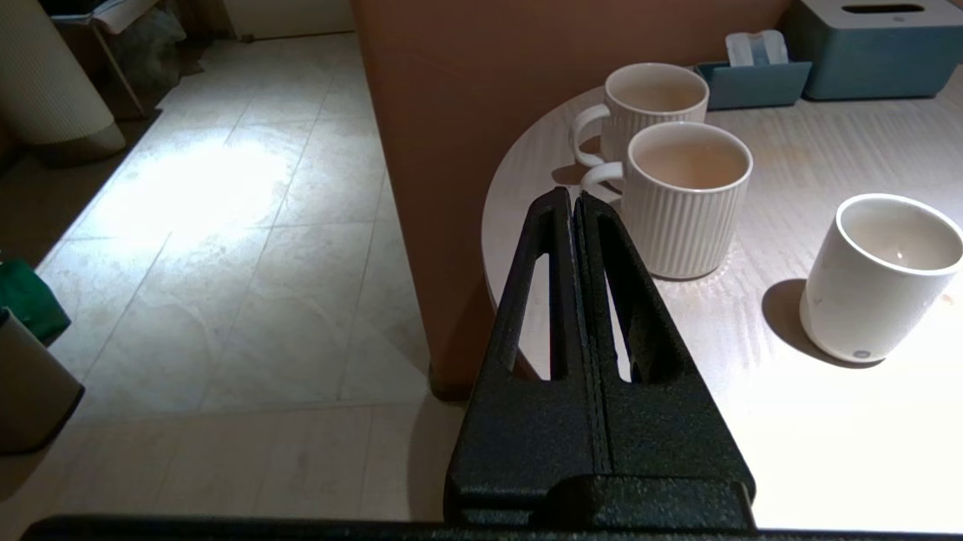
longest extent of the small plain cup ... 4.8 inches.
